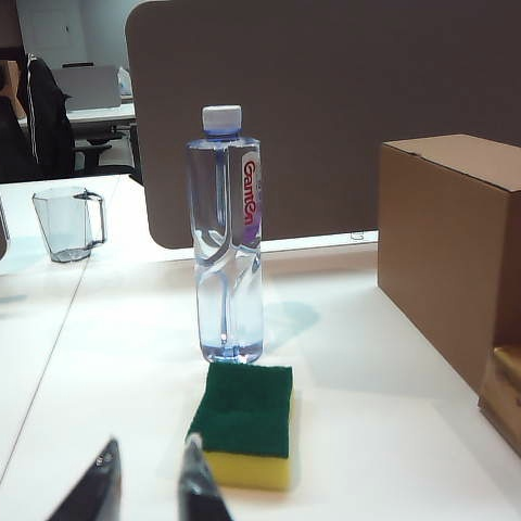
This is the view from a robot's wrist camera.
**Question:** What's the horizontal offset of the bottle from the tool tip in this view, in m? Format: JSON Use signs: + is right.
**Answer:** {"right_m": 0.027}

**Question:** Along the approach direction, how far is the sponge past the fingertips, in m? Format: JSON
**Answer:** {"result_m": 0.185}

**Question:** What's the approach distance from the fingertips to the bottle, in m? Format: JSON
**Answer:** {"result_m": 0.311}

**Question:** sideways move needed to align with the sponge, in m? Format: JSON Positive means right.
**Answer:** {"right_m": 0.041}

